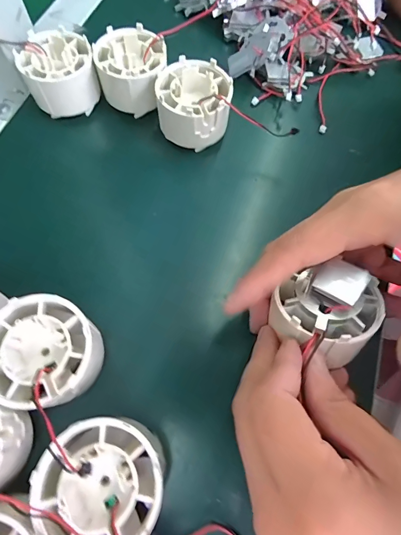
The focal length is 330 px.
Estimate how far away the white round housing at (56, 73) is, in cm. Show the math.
Edges: (56, 29), (56, 118)
Physical span ≈ 6.7 cm
Span in the image = 118 - 29 = 89 px
Distance from the camera = focal length * physical span / span in the image = 330 * 6.7 / 89 = 24.8 cm
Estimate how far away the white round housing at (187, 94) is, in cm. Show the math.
Edges: (196, 59), (196, 152)
Physical span ≈ 6.7 cm
Span in the image = 152 - 59 = 93 px
Distance from the camera = focal length * physical span / span in the image = 330 * 6.7 / 93 = 23.8 cm
